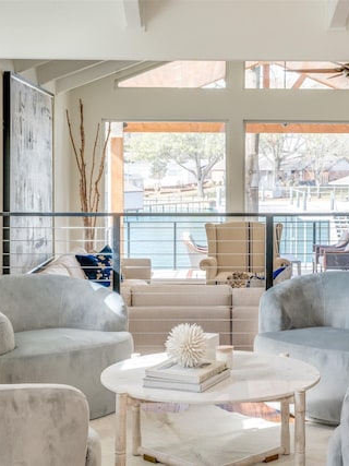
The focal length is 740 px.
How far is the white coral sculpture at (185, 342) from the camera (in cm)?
289.8
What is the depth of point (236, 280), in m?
6.934
